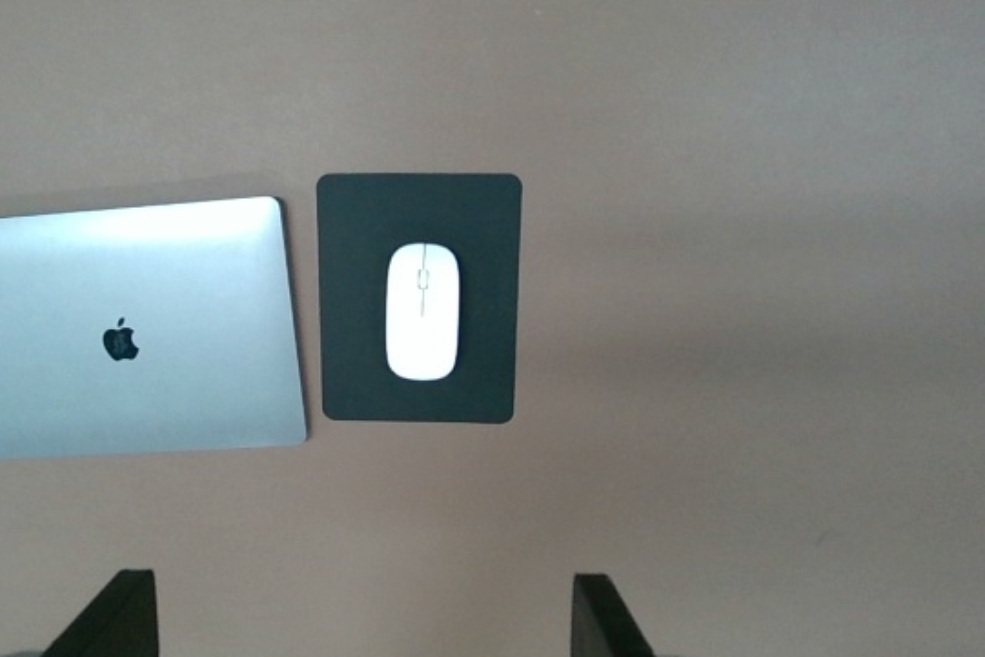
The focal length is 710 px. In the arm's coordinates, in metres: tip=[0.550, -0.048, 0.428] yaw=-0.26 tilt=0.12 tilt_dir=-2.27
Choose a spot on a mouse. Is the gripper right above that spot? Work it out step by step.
Mouse: pixel (423, 312)
Where the gripper would land: (422, 319)
Error right in the picture ≈ 0.001 m
Error up in the picture ≈ 0.005 m
Picture right, in the arm's axes = (cos(yaw), sin(yaw)) = (cos(-0.26), sin(-0.26)) = (0.966, -0.257)
Picture up, in the arm's axes = (-sin(yaw), cos(yaw)) = (0.257, 0.966)
Move = error right · picture right + error up · picture up = 0.001 · (0.966, -0.257) + 0.005 · (0.257, 0.966) = (0.002, 0.005) m
New position = tip + move = (0.550, -0.048) + (0.002, 0.005) = (0.552, -0.043) m
Length of the move = √(0.002² + 0.005²) = 0.005 m
Lined up (within 0.02 m)? 0.005 < 0.02, so yes
